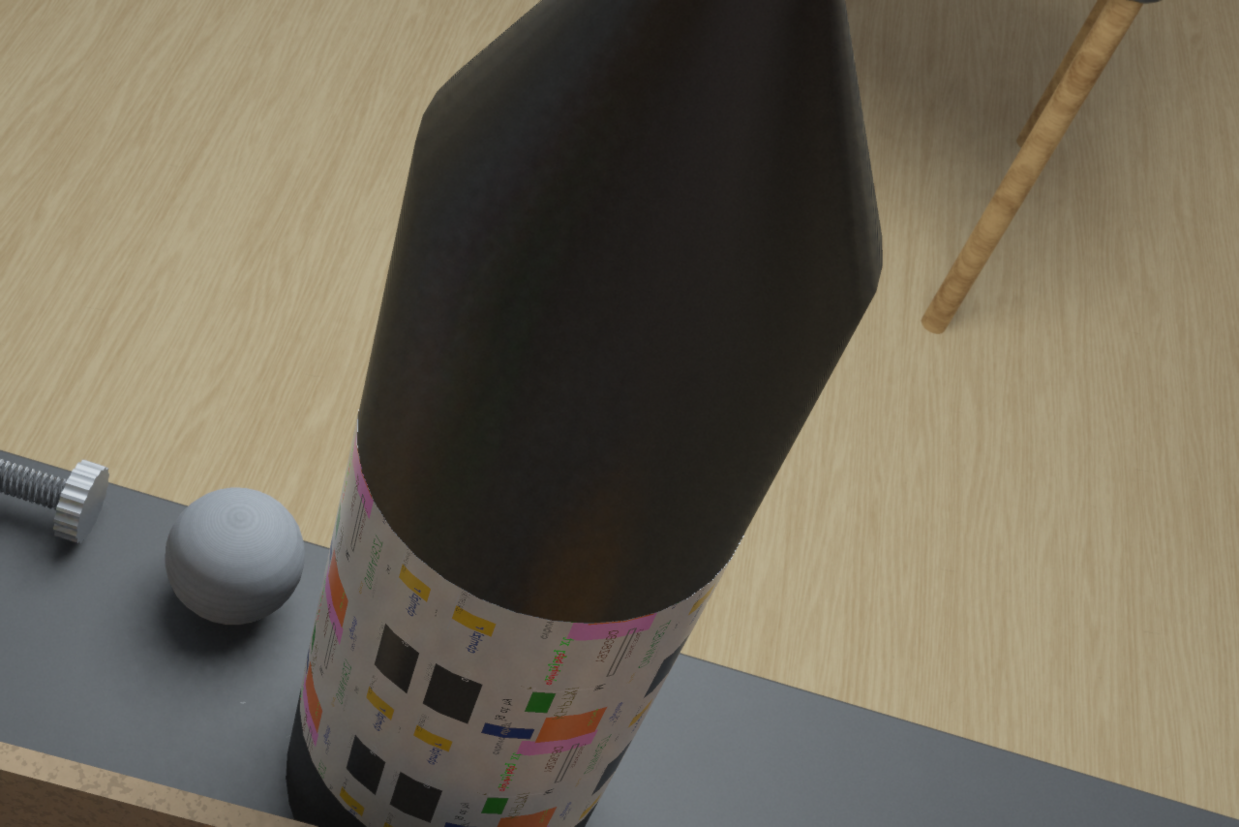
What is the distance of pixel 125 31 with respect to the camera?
1.679m

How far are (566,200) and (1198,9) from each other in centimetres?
224.8

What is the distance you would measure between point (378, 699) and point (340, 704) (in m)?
0.022

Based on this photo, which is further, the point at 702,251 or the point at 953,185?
the point at 953,185

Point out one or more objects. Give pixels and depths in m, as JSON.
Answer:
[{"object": "ball", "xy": [234, 556], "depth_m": 0.450}]

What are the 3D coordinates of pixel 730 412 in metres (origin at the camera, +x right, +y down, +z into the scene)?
(0.019, 0.000, 0.276)

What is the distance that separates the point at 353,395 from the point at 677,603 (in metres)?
1.149

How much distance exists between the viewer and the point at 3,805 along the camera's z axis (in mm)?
369

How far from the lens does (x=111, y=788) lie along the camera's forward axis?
14.15 inches

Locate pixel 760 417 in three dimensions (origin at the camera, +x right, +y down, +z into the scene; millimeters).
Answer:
(25, 1, 282)

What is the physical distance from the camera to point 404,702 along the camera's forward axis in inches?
14.13

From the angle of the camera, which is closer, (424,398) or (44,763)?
(424,398)

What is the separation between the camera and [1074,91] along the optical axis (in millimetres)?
1456

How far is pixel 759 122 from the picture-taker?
250 millimetres

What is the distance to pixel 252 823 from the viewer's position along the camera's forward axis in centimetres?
36.3

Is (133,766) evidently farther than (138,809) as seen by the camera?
Yes

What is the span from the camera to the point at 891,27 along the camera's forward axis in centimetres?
204.8

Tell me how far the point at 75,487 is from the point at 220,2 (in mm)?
1391
